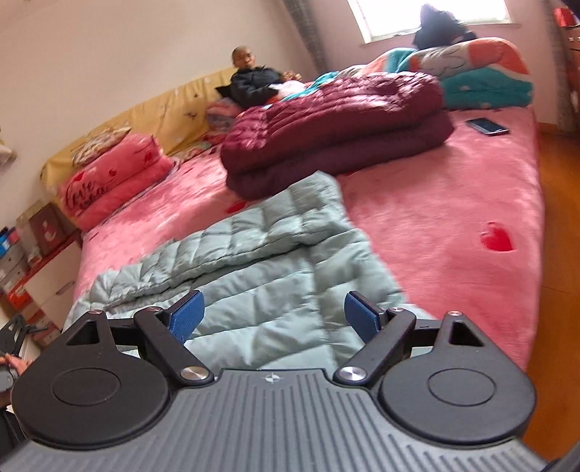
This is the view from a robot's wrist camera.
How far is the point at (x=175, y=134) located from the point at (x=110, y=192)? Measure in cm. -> Somewhere around 80.7 cm.
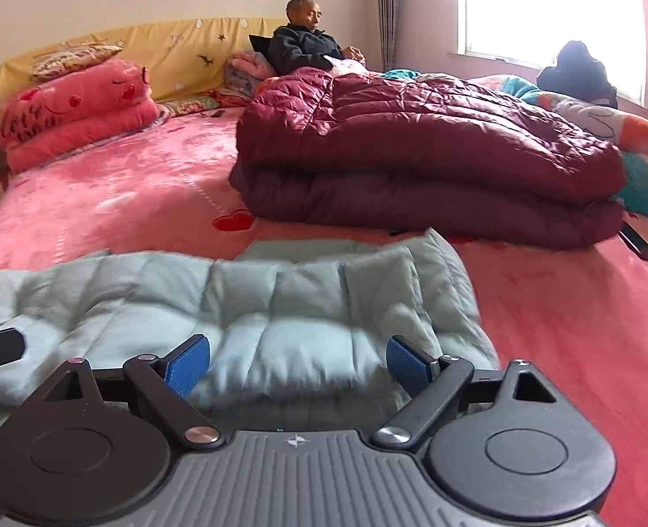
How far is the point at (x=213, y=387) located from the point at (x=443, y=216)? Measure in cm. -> Somewhere around 28.9 cm.
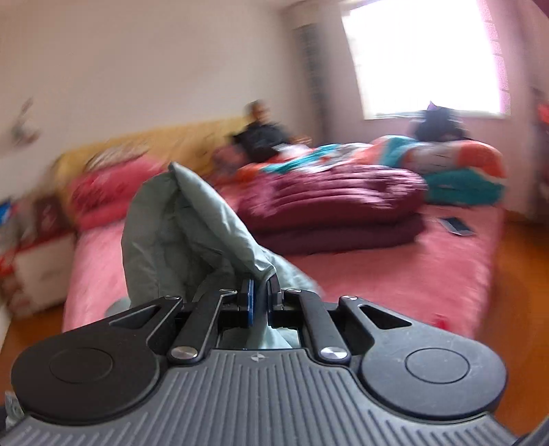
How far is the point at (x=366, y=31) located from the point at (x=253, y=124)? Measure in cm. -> Somewhere around 166.5 cm.
